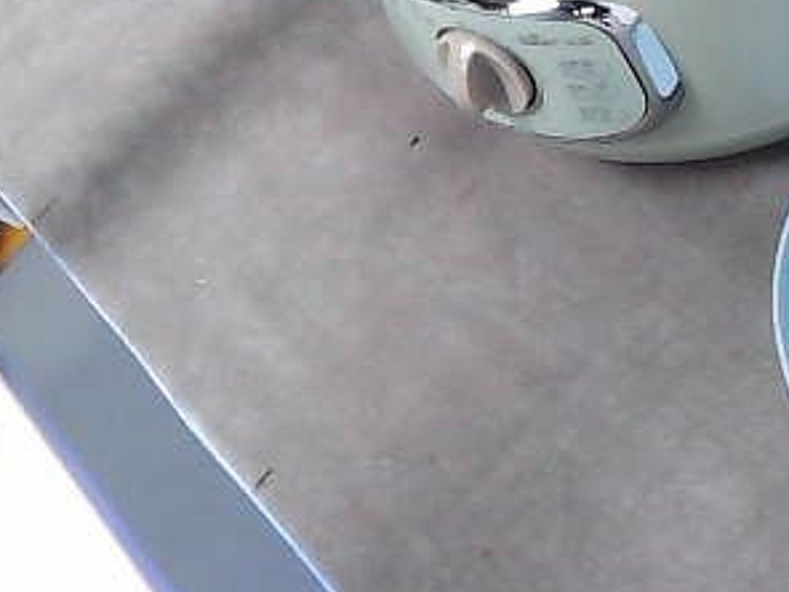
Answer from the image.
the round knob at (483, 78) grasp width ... 4 cm.
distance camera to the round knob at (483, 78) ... 41 cm.
